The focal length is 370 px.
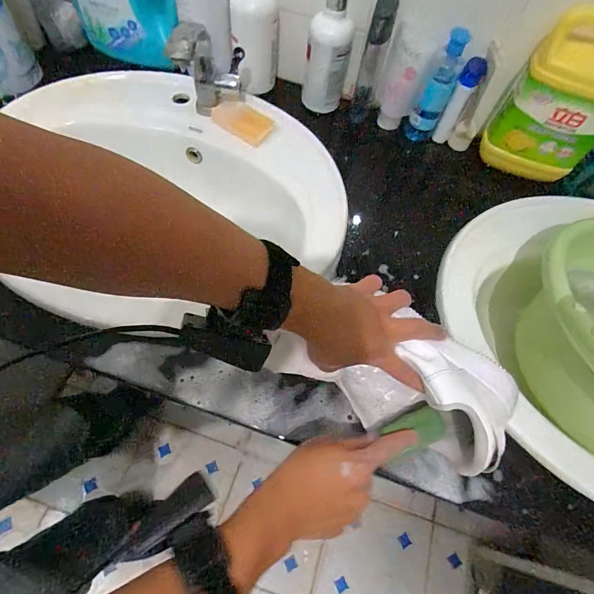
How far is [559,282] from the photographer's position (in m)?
0.41

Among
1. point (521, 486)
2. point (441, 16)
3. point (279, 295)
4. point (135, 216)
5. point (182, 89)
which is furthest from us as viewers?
point (182, 89)

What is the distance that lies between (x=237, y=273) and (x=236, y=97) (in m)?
0.45

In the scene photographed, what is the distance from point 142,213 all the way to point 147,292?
0.05m

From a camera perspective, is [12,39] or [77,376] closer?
[77,376]

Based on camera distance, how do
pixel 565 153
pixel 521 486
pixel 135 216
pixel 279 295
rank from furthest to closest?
pixel 565 153, pixel 521 486, pixel 279 295, pixel 135 216

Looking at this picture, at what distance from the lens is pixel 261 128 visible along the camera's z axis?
1.918 feet

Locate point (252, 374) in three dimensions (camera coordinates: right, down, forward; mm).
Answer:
(-53, 93, 439)

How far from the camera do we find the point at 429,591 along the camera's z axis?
0.98 meters

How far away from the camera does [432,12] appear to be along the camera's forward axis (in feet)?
1.62

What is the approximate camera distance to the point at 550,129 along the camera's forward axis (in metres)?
0.52

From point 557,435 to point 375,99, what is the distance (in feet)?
1.80

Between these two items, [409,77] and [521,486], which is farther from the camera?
[409,77]

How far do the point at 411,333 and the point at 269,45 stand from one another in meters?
0.53

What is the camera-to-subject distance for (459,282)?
0.52 meters

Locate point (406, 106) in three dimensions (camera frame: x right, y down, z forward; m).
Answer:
(0.176, -0.308, 0.592)

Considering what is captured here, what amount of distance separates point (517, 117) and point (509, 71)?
76 millimetres

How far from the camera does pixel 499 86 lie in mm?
559

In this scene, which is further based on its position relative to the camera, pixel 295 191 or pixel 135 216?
pixel 295 191

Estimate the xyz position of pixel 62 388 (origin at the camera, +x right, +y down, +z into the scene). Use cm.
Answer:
(-26.6, 10.4, 41.7)

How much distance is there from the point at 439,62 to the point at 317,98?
199mm

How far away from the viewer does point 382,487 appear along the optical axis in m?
1.09

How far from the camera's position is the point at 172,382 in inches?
16.98
